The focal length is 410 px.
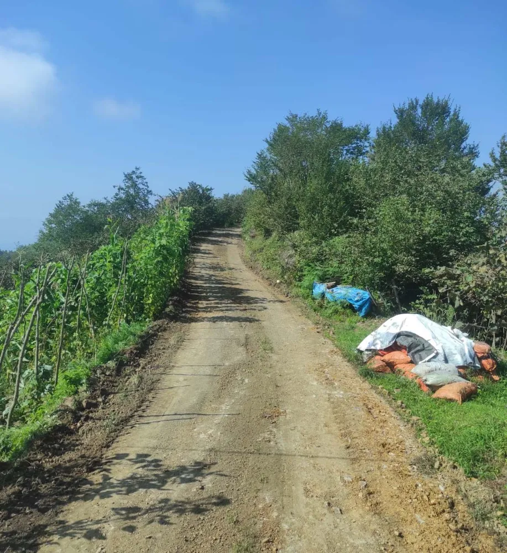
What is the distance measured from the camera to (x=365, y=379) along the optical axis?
796cm

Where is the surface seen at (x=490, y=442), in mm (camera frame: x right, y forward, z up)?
(3108, 5332, -2175)

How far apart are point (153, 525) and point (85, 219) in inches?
1593

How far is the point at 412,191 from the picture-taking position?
17.3 metres

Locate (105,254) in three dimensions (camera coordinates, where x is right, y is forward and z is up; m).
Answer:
(-4.17, 11.44, 0.63)

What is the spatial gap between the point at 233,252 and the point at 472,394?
2412cm

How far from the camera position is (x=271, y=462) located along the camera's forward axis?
16.7 ft

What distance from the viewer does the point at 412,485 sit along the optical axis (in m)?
4.74

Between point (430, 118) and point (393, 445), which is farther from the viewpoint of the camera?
point (430, 118)

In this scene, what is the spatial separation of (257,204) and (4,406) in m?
24.6

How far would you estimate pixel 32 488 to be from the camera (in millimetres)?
4445

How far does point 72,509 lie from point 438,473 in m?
4.23

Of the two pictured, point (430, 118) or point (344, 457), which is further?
point (430, 118)

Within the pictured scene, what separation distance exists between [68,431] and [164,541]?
2.62 meters

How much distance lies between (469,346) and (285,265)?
481 inches

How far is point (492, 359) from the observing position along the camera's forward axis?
8.05 m

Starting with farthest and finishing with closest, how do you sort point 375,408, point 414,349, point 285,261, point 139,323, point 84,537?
point 285,261, point 139,323, point 414,349, point 375,408, point 84,537

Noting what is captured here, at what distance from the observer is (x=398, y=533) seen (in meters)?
4.00

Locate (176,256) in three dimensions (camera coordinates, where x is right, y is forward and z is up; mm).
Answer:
(-2655, 13922, 692)

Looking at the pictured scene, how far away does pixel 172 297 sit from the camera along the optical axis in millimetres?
14430

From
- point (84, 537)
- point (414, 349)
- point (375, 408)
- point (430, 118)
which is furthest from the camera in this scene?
point (430, 118)

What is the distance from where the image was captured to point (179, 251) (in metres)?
14.7
